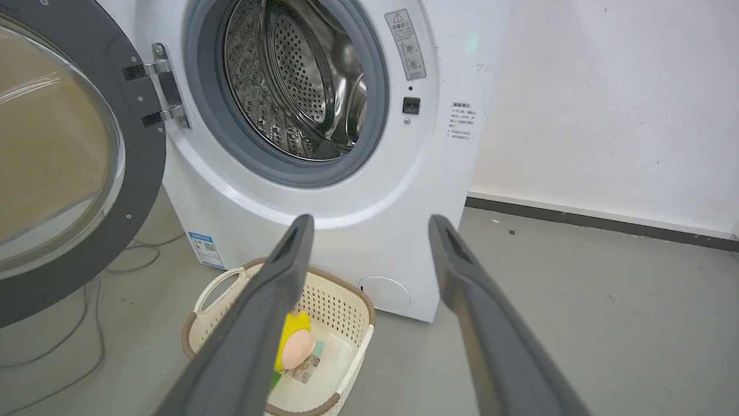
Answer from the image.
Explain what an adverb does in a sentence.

An adverb modifies a verb, an adjective, another adverb or a whole sentence.

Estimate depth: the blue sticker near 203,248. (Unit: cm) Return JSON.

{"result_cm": 70.0}

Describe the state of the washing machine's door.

The washing machine's door is wide open.

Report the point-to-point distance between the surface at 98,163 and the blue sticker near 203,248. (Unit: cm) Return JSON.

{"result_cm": 33.1}

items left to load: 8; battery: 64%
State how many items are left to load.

8 items

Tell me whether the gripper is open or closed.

It is open.

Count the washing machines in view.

There is one washing machine.

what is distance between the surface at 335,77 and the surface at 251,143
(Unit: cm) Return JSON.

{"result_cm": 35.1}

